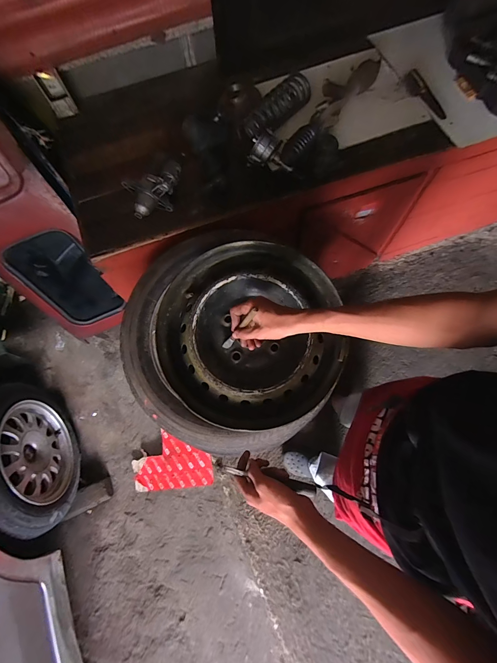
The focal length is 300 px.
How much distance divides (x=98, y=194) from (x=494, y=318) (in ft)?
3.16

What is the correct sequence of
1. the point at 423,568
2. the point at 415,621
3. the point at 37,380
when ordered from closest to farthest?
the point at 415,621, the point at 423,568, the point at 37,380

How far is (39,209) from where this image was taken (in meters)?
0.96

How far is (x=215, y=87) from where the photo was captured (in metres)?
1.06

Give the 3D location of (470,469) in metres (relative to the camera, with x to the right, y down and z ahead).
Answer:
(0.204, 0.126, 0.277)

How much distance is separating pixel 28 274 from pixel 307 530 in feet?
4.03

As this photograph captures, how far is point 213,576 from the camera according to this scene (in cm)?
124.7

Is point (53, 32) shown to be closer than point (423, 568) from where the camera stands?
No

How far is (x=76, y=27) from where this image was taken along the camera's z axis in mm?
817

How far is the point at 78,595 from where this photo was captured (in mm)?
1243

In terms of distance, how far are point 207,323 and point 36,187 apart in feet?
2.47

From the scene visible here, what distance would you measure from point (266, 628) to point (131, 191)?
1.61 metres

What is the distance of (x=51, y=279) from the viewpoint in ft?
3.86

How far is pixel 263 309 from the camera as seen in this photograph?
50.2 cm

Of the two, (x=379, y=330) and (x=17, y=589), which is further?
(x=17, y=589)

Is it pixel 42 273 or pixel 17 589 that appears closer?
pixel 17 589

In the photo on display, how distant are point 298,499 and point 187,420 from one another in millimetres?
360

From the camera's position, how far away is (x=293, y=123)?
0.91m

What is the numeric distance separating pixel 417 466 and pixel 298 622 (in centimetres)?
114.0

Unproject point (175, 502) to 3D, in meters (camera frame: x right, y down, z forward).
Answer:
(-0.323, 0.759, 1.343)

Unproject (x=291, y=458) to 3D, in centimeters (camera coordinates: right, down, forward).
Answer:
(17.6, 51.4, 122.6)

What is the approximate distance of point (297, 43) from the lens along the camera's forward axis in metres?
1.18

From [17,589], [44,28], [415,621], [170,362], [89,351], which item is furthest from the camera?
[89,351]
